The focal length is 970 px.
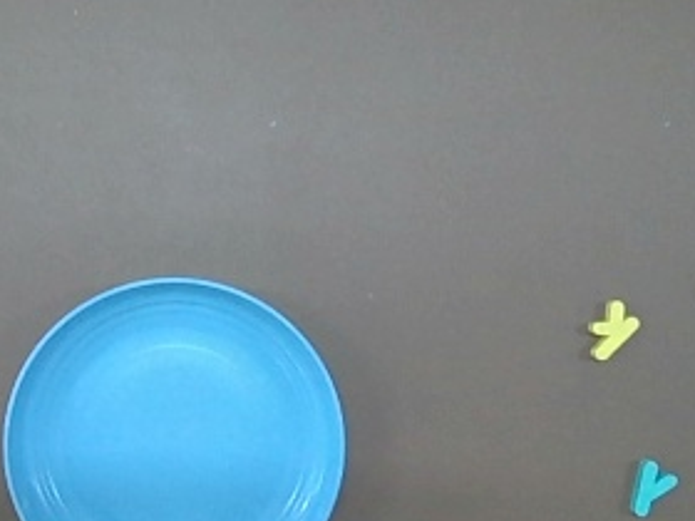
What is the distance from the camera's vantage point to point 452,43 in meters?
0.596

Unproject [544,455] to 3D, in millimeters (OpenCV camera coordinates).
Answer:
(119, 120, 603)

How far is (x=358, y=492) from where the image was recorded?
583 mm

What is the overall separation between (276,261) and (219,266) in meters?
0.034

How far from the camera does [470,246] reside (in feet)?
1.957

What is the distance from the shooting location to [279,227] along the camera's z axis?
57.7 centimetres

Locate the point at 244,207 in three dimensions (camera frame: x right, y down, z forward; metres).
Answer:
(-0.062, -0.031, 0.573)

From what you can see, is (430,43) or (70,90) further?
(430,43)

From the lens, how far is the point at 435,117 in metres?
0.594

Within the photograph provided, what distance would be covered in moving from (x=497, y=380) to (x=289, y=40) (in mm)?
238

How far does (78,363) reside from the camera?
1.785ft

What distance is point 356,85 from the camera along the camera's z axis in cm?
58.6

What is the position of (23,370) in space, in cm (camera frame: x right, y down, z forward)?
(-18.3, 6.2, 52.3)

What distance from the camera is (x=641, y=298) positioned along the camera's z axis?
0.615 m

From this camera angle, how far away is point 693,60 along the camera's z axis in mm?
621

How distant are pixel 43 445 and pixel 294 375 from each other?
152 mm

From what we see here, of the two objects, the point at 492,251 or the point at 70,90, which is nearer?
the point at 70,90

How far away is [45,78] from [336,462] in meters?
0.280

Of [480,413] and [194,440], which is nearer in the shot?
[194,440]

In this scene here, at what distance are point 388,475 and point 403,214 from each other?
157mm

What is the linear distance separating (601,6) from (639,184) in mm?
107
